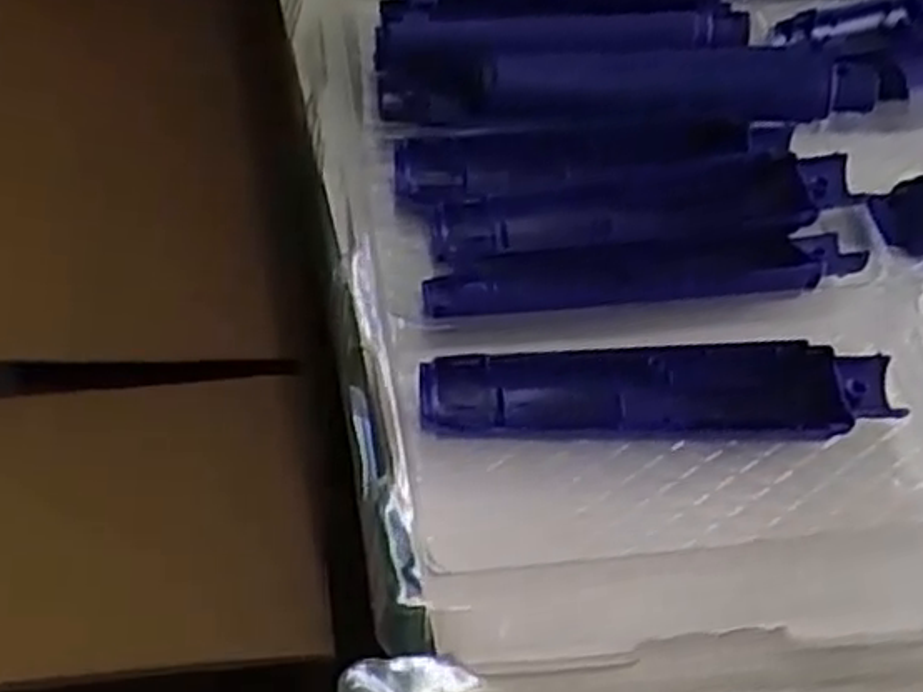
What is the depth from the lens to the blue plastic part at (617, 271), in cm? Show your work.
Edges: (422, 290), (869, 257)
Actual size parallel to the image plane ≈ 17.3 cm
Size in the image = √((869 − 422)² + (290 − 257)²) = 448 px
Focal length ≈ 1080 px
Distance from the camera = focal length × actual size ÷ size in the image = 1080 × 17.3 ÷ 448 = 41.7 cm
